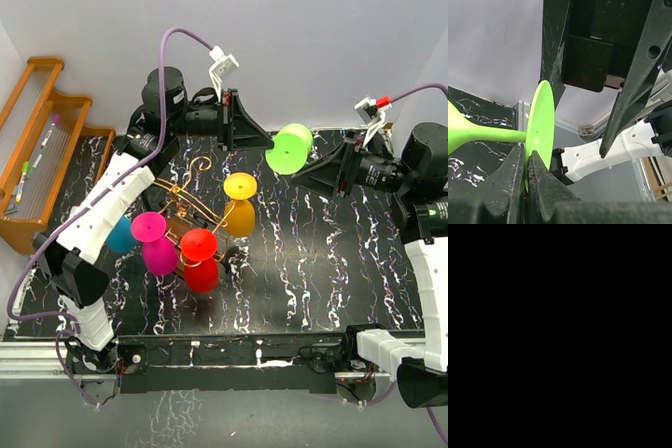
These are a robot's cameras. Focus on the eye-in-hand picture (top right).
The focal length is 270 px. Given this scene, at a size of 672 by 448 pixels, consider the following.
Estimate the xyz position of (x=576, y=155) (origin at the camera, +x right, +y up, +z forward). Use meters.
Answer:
(0.034, -0.093, 0.567)

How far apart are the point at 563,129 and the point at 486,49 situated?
0.37 m

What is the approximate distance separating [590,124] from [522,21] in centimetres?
46.5

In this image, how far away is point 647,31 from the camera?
19.0 cm

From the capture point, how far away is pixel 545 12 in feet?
0.67

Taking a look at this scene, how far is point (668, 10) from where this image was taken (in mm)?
184

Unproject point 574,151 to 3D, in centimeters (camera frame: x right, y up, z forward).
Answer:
(2.9, -8.5, 57.4)

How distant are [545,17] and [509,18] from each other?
439 millimetres

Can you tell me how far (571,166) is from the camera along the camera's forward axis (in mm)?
561

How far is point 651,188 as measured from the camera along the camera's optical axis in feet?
3.20

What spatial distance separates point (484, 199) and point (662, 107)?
498 millimetres

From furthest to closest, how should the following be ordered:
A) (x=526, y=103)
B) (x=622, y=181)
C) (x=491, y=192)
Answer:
(x=622, y=181) > (x=526, y=103) > (x=491, y=192)

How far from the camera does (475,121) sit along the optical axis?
2.244 ft

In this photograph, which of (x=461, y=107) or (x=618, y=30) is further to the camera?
(x=461, y=107)

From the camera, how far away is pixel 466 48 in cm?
64.7

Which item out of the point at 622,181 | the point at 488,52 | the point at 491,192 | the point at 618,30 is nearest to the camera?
the point at 491,192

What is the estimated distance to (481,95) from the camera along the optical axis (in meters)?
0.75

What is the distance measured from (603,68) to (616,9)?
0.167ft

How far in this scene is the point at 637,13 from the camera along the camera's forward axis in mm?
205

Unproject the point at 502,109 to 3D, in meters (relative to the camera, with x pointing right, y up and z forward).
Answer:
(-0.169, 0.007, 0.773)

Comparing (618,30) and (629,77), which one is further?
(618,30)

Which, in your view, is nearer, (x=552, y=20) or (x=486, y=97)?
(x=552, y=20)

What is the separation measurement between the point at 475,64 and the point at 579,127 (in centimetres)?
43.7
